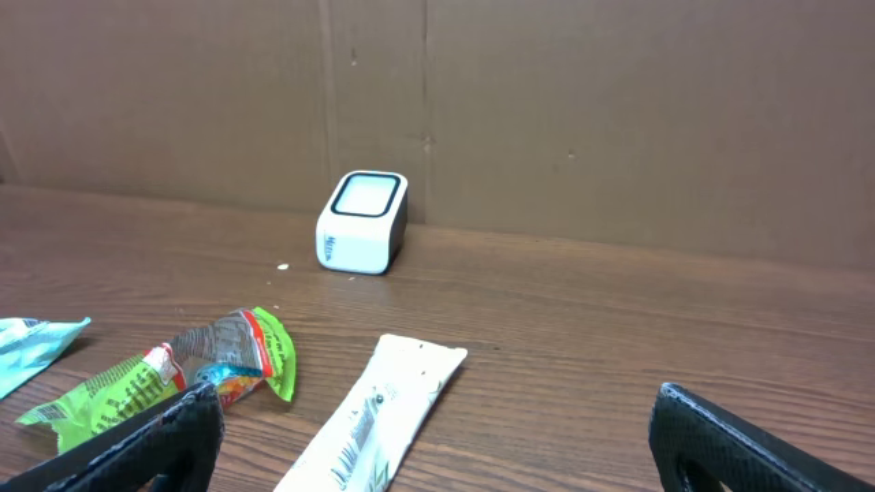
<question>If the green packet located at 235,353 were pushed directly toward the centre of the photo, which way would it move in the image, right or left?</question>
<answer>right</answer>
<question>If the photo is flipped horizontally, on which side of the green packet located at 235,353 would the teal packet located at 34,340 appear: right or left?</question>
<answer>right</answer>
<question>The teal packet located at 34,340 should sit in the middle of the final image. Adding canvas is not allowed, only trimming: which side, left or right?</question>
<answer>right</answer>
